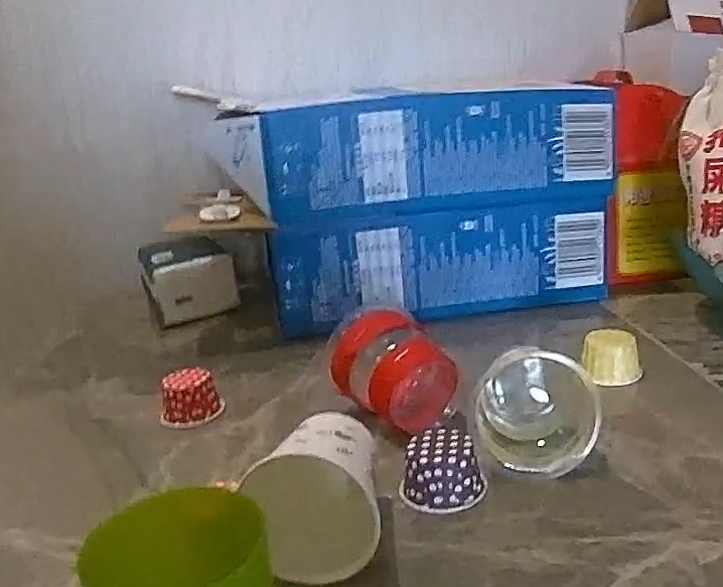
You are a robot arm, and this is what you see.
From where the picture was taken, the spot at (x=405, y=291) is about 67.4 centimeters away.
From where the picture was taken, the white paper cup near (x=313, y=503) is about 33.9 centimeters away.
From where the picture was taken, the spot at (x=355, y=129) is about 62.2 centimeters away.
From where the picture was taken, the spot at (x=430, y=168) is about 64.2 centimeters away.
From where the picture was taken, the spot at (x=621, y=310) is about 66.0 centimeters away.
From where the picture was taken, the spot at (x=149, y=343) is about 72.2 centimeters away.
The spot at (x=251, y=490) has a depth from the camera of 34.1 centimeters.
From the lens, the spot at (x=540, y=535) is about 36.4 centimeters away.
